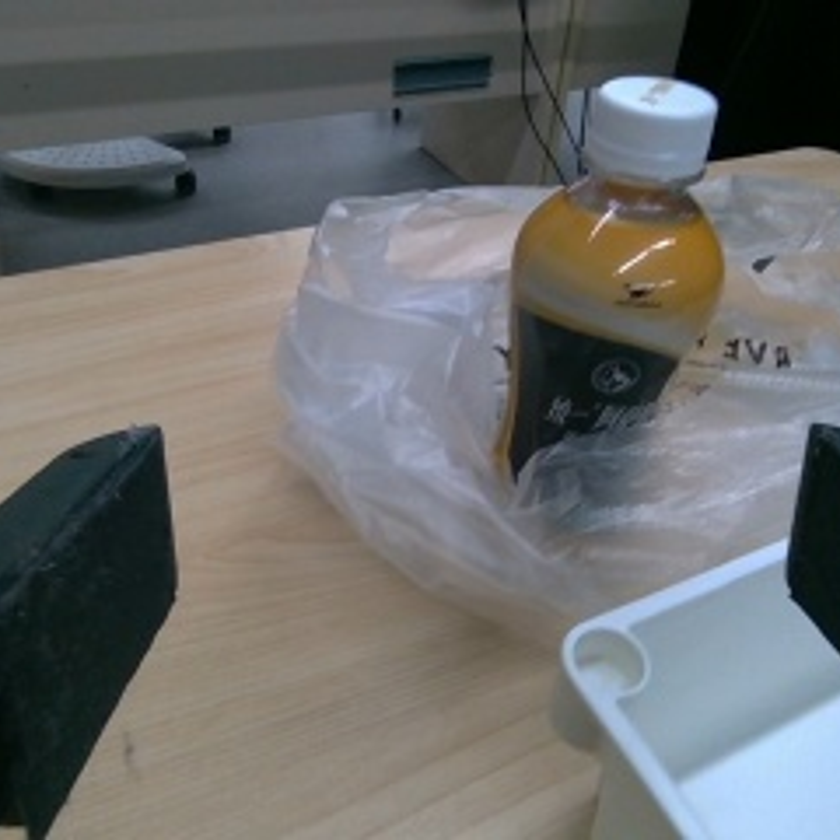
For the quickest grab of the golden liquid, should the gripper parked at the right or left edge of the picture be used?
right

With pixel x increasing to the right, is the image centre's x minus the white cap near x=652, y=113's x-coordinate negative or positive?
negative

